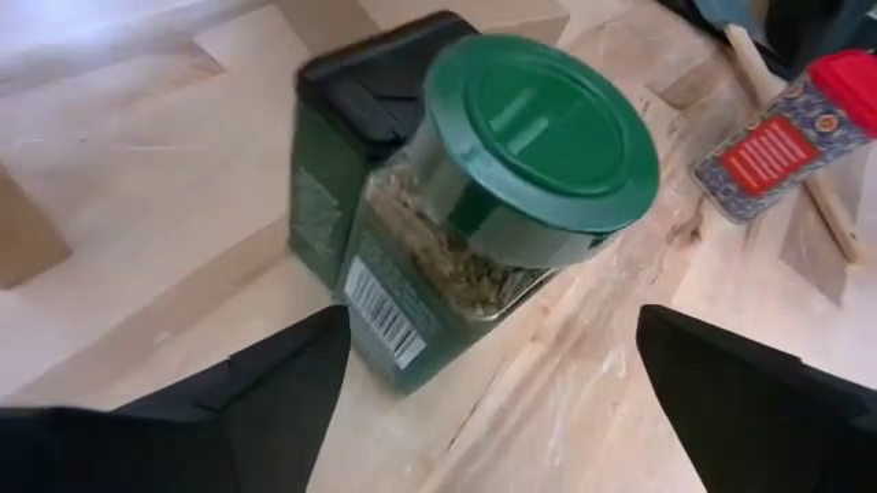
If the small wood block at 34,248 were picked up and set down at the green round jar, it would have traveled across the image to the right.
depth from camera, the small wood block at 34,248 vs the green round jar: farther
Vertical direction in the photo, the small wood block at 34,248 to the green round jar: up.
